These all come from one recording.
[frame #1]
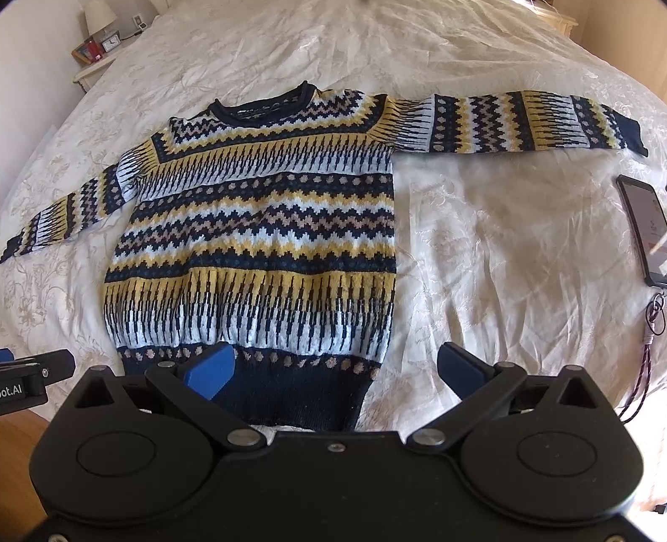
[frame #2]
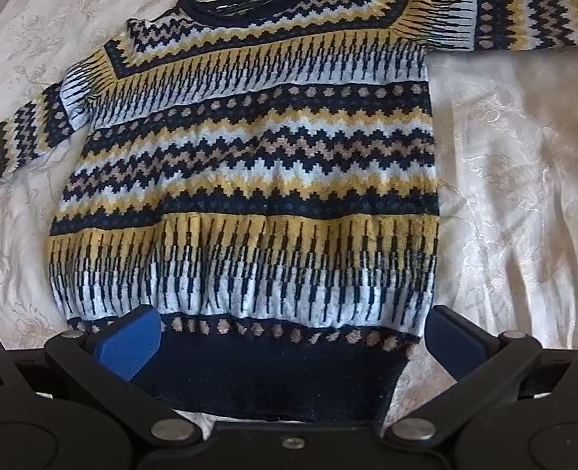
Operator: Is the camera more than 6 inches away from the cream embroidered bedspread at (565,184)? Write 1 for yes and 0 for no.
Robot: 1
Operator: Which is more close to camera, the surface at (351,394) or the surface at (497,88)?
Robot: surface at (351,394)
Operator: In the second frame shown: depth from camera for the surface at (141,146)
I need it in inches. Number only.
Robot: 15.4
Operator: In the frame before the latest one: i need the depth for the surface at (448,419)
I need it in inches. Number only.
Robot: 2.4
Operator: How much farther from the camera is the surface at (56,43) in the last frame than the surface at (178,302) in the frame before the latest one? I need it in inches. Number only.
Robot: 9.5
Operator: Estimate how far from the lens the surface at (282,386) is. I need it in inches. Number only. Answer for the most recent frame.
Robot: 11.7
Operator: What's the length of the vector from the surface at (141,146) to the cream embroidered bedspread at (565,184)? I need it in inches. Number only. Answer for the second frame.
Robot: 15.4
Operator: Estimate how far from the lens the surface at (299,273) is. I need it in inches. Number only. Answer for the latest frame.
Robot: 12.0
